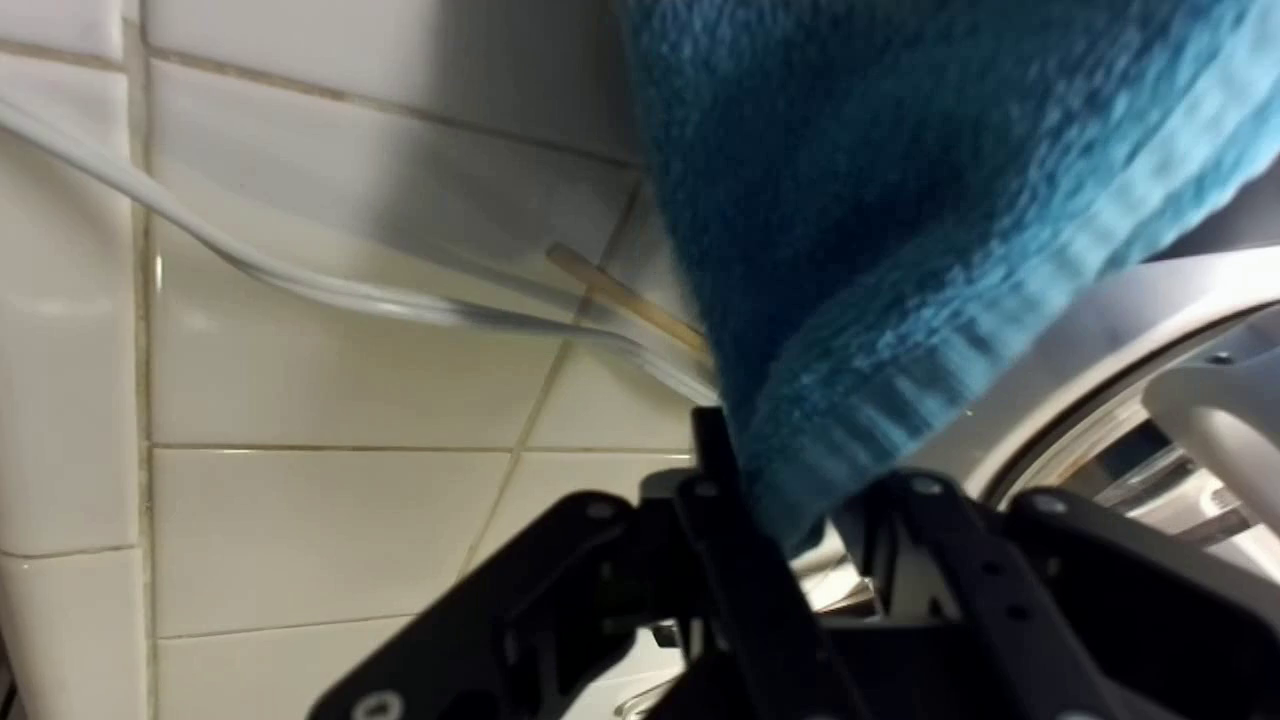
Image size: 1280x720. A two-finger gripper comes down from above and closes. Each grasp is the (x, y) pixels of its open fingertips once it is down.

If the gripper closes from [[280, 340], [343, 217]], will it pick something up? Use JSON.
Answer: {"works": true}

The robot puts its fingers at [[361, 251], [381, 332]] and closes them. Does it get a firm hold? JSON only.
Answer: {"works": false, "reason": "slips"}

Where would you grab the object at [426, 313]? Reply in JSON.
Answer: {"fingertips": [[357, 333], [397, 254]]}

